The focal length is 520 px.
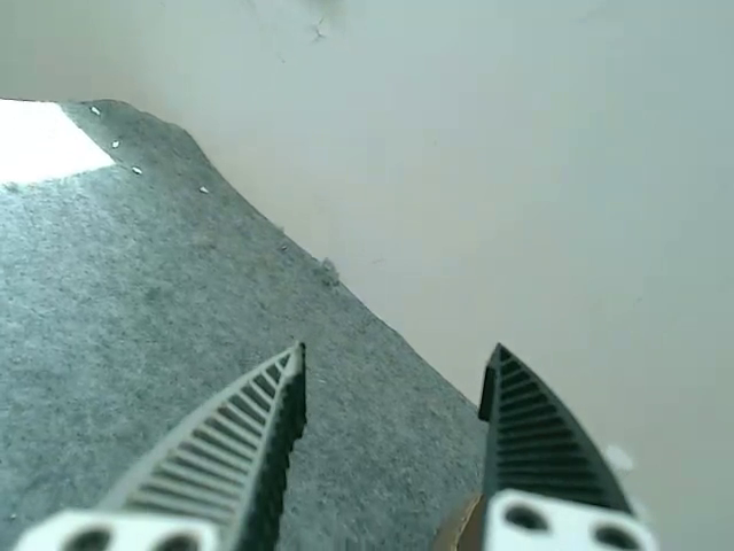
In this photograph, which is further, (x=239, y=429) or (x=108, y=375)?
(x=108, y=375)

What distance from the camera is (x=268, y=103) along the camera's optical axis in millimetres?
611

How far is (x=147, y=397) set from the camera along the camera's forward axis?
0.308 metres

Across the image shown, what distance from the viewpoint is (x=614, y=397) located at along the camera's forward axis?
1.686 ft

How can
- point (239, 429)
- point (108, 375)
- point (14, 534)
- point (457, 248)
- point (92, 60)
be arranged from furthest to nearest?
point (92, 60) → point (457, 248) → point (108, 375) → point (14, 534) → point (239, 429)

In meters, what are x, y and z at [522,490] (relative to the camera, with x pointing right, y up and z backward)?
(0.025, -0.034, -0.083)

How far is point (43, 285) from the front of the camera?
32.4cm

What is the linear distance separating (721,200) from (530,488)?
0.447 meters

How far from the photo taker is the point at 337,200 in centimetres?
60.0

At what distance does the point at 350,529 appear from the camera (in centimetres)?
33.3

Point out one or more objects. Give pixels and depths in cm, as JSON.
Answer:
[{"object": "pale wall", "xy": [516, 172], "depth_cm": 50.2}]

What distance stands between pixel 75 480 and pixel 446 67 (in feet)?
1.491

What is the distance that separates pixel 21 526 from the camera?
0.219m

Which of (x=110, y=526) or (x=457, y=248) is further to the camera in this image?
(x=457, y=248)

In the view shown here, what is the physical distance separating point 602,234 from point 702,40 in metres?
0.171

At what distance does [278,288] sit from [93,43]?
19.36 inches

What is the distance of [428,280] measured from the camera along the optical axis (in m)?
0.573

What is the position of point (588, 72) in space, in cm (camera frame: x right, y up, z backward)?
(19.4, 17.9, -45.2)
